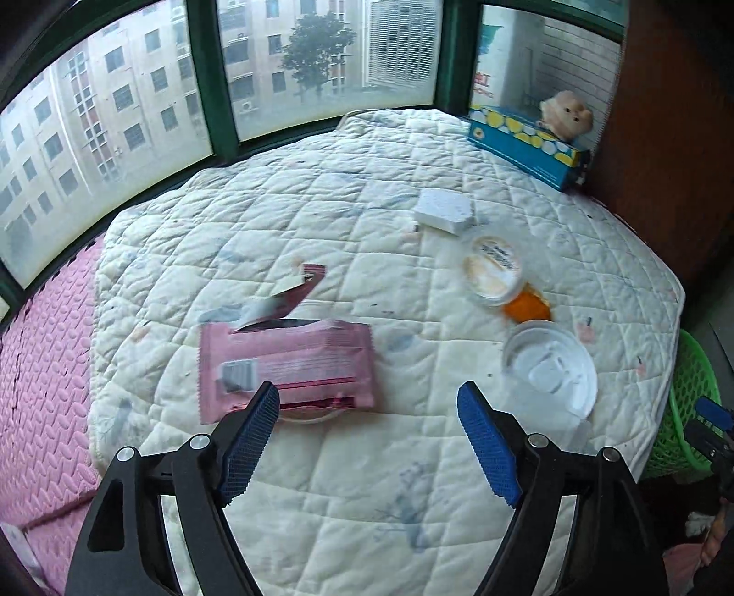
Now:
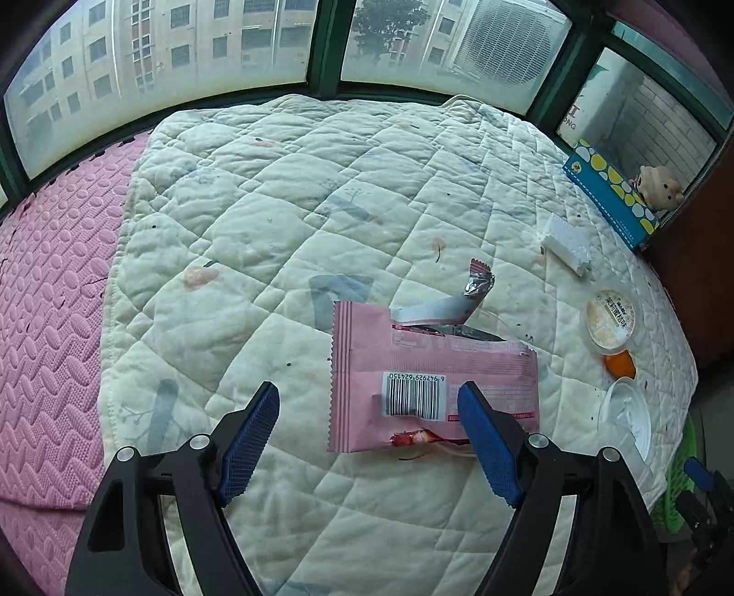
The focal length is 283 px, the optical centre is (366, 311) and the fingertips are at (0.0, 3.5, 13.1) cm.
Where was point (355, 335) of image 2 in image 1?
[210, 344]
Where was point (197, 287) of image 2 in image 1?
[139, 340]
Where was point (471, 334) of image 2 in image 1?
[292, 324]
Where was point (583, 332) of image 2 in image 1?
[466, 290]
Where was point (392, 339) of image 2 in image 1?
[228, 340]
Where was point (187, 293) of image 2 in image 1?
[134, 345]
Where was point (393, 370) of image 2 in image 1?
[227, 361]
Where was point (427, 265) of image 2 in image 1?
[287, 281]
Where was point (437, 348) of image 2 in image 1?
[256, 340]
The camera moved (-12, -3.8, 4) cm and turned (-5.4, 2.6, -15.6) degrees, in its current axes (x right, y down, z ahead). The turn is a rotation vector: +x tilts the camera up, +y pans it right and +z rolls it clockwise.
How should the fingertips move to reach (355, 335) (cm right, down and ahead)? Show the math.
In image 1: (210, 344)
Lens distortion: too large to triangulate
Estimated depth ≈ 14.4 cm
Right of the camera = (x - centre x) × depth / focal length = (355 - 366) × 14.4 / 283 = -0.6 cm
Down from the camera = (y - centre y) × depth / focal length = (335 - 311) × 14.4 / 283 = 1.2 cm
Offset = (right, down, depth) - fingertips = (-0.6, 1.2, 14.4) - (0.0, 3.5, 13.1) = (-0.6, -2.3, 1.3) cm
Between the fingers? no
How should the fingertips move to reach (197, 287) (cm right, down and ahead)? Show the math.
In image 1: (139, 340)
Lens distortion: too large to triangulate
Estimated depth ≈ 16.3 cm
Right of the camera ≈ -11.2 cm
Down from the camera ≈ -1.6 cm
Offset = (right, down, depth) - fingertips = (-11.2, -1.6, 16.3) - (0.0, 3.5, 13.1) = (-11.2, -5.1, 3.2) cm
Between the fingers? no
